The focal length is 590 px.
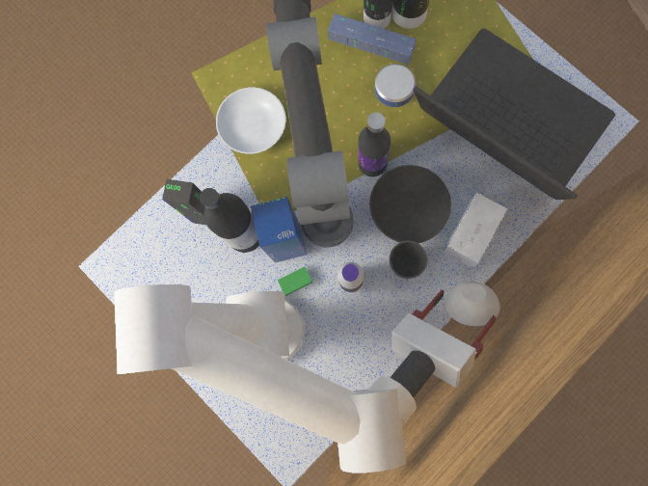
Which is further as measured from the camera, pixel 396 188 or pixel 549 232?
pixel 549 232

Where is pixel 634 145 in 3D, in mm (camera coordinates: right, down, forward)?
(1064, -336, 1986)

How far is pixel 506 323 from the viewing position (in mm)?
1171

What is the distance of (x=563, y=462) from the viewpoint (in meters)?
1.818

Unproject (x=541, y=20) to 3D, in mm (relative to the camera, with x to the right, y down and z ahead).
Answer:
(780, -798, 2085)

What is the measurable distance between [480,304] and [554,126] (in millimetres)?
447

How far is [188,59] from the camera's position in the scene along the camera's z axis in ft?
6.990

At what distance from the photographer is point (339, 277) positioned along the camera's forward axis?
3.539 ft

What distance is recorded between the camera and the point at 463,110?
121.7 cm

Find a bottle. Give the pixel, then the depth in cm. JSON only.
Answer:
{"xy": [373, 147], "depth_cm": 105.9}

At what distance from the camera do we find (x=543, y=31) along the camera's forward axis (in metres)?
2.077

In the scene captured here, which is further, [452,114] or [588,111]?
[588,111]

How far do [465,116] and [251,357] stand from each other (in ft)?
2.336

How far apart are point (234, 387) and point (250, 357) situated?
44 millimetres

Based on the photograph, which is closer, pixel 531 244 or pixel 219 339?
pixel 219 339

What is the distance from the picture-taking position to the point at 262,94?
4.061ft

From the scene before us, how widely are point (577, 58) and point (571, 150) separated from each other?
3.458 feet

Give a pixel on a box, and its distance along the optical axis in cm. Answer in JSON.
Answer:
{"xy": [474, 230], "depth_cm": 111.1}

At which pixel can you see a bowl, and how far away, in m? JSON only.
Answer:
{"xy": [251, 121], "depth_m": 1.247}

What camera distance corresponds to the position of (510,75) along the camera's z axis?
1.226 metres
